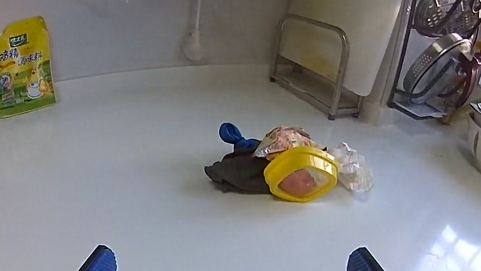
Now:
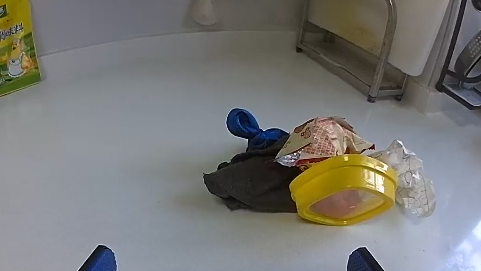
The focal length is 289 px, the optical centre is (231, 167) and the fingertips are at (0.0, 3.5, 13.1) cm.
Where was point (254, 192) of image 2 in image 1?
[241, 177]
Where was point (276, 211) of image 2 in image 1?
[257, 193]
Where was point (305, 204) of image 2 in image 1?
[274, 183]
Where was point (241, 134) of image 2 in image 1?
[229, 140]
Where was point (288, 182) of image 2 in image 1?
[263, 170]
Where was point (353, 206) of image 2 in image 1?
[309, 185]
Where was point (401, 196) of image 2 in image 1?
[347, 181]
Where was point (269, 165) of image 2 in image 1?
[249, 160]
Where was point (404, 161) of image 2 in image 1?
[348, 156]
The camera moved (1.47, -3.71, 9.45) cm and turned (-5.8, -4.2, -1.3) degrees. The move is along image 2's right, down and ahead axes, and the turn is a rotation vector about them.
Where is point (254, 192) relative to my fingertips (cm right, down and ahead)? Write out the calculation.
In image 1: (241, 177)
Lens distortion: small
With the camera's turn undone = (241, 177) rotated by (5.8, 4.2, 1.3) degrees = (262, 148)
Shift in y = 148 − 192 = -44 px
Pixels from centre = 148 − 167 = -19 px
Depth = (focal length × move down − pixels from centre × move ahead) ÷ shift = (289 × (-3.71) − (-19) × 9.45) ÷ (-44) = (-1072.19 − (-179.55)) ÷ (-44) = -892.64 ÷ (-44) = 20.3 cm
Right of the camera = (x − centre x) × depth ÷ focal length = (254 − 231) × 20.3 ÷ 289 = 1.6 cm
Down from the camera = (y − centre y) × depth ÷ focal length = (192 − 167) × 20.3 ÷ 289 = 1.8 cm
Offset = (right, down, depth) − fingertips = (1.6, 1.8, 20.3) − (0.0, 3.5, 13.1) = (1.6, -1.7, 7.2) cm
Would closing now pinch that exact spot? no
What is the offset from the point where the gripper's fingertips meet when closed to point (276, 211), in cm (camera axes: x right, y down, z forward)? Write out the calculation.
In image 1: (257, 193)
Lens distortion: small
With the camera's turn undone = (257, 193) rotated by (5.8, 4.2, 1.3) degrees = (278, 165)
Shift in y = 165 − 211 = -46 px
Pixels from centre = 165 − 167 = -2 px
Depth = (focal length × move down − pixels from centre × move ahead) ÷ shift = (289 × (-3.71) − (-2) × 9.45) ÷ (-46) = (-1072.19 − (-18.9)) ÷ (-46) = -1053.29 ÷ (-46) = 22.9 cm
Right of the camera = (x − centre x) × depth ÷ focal length = (276 − 231) × 22.9 ÷ 289 = 3.6 cm
Down from the camera = (y − centre y) × depth ÷ focal length = (211 − 167) × 22.9 ÷ 289 = 3.5 cm
Offset = (right, down, depth) − fingertips = (3.6, 3.5, 22.9) − (0.0, 3.5, 13.1) = (3.6, 0.0, 9.8) cm
Would closing now pinch that exact spot? no
